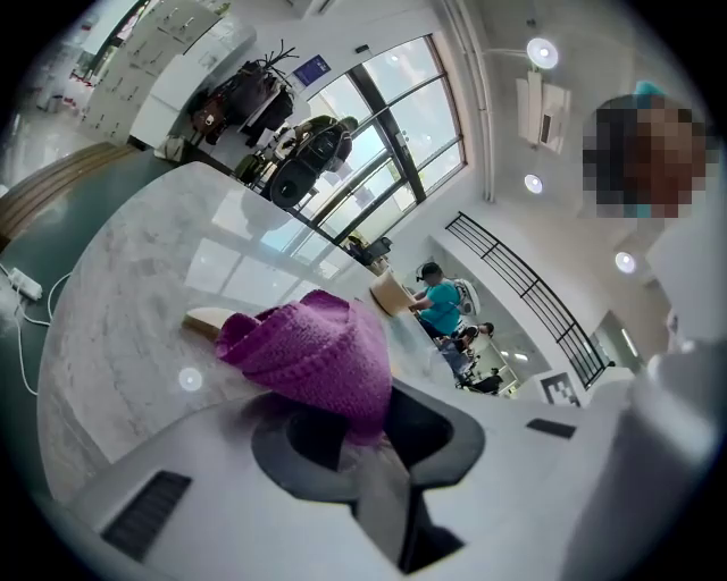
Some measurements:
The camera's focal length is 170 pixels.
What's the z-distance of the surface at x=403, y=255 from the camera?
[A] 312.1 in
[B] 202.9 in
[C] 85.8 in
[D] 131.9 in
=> B
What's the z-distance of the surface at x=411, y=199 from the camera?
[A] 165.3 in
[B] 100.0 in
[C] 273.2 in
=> A
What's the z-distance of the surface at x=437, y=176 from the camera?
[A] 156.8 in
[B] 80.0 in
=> A
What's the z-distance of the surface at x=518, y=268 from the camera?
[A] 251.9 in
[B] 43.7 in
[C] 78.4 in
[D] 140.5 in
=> D
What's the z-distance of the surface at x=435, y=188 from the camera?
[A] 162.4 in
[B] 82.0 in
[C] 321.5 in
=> A
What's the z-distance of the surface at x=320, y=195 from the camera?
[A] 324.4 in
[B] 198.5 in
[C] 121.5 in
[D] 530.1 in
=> C
